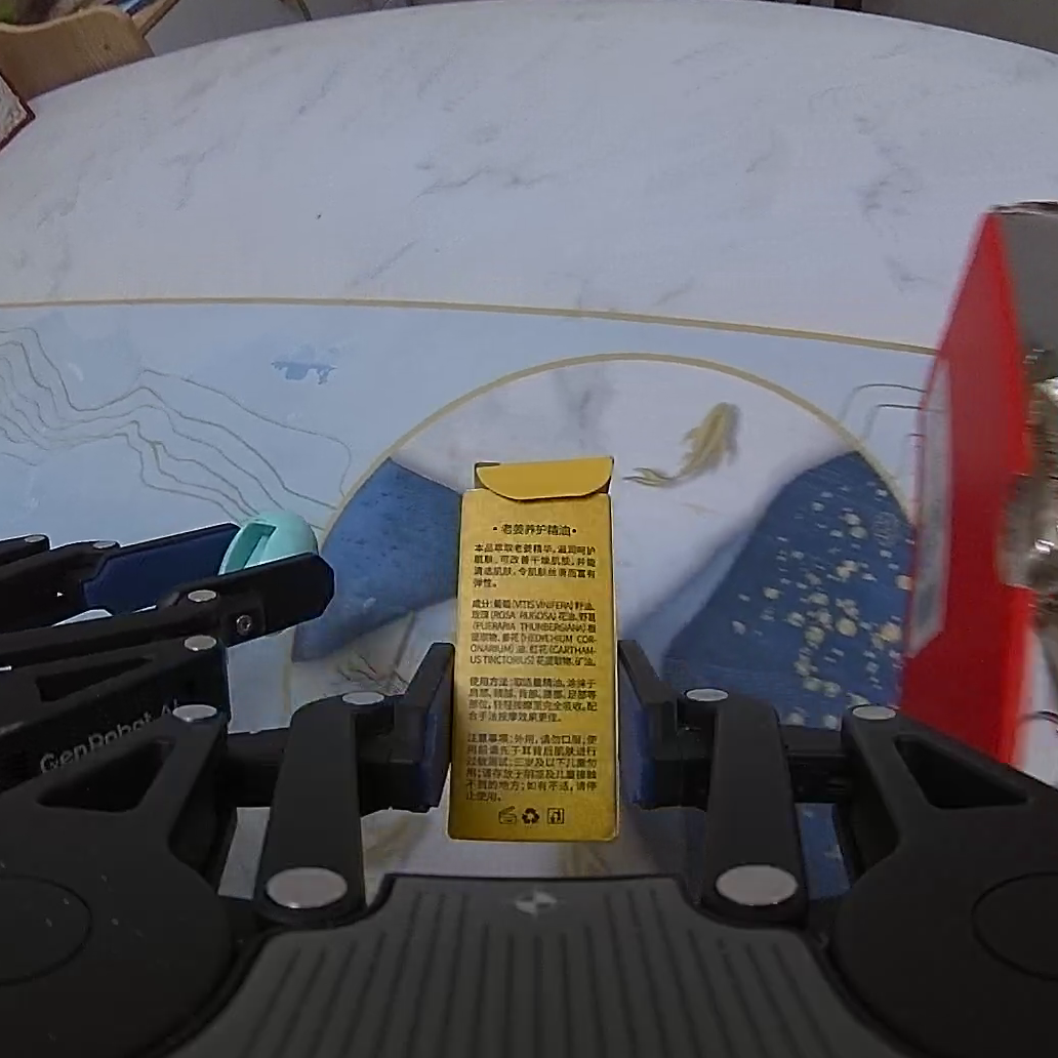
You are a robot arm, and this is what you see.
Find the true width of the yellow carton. Around 2.7 cm, I'd say.
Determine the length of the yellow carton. Around 6.8 cm, longest side.
